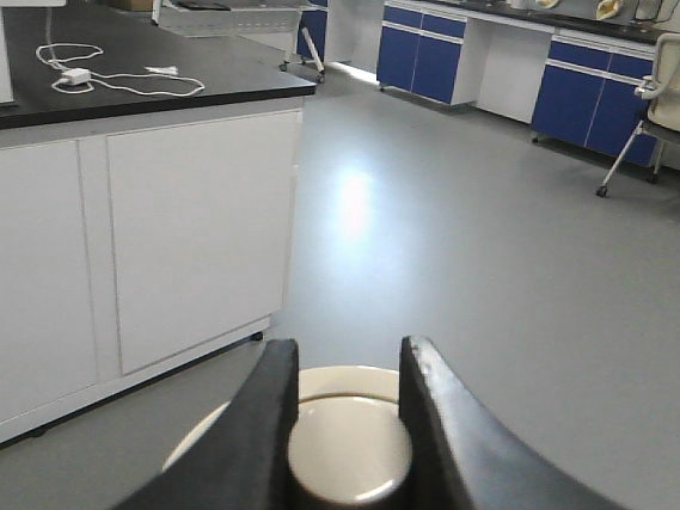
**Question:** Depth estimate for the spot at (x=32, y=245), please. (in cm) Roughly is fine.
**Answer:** It's roughly 119 cm from the lens.

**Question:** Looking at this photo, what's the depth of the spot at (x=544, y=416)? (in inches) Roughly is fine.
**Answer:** 65 in or so.

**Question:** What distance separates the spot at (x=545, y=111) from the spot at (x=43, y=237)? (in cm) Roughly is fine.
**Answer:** It's about 342 cm.

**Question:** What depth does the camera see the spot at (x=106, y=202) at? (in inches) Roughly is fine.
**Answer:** It's about 50 in away.

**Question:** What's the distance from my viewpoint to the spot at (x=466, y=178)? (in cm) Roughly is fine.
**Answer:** Somewhere near 328 cm.

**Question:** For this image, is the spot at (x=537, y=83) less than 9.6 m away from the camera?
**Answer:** yes

